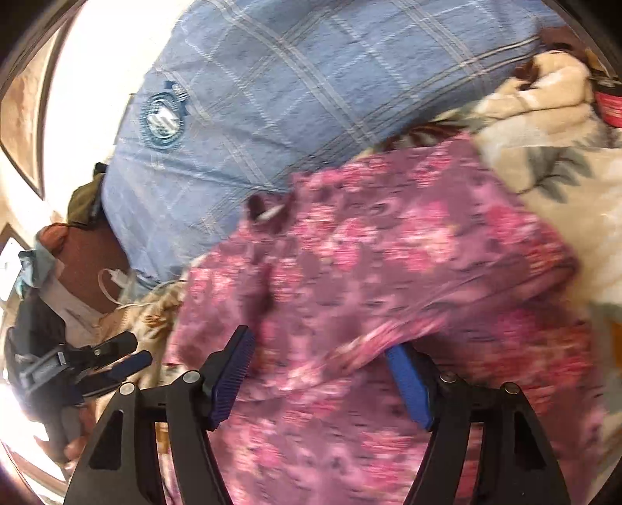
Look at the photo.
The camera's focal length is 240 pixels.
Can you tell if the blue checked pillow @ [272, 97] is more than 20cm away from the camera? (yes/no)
yes
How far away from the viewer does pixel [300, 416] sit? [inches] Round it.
6in
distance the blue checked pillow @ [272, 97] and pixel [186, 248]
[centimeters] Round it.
34cm
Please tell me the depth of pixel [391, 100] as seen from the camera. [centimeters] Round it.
20cm
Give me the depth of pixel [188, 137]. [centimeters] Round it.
31cm
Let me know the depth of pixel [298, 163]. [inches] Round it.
11in
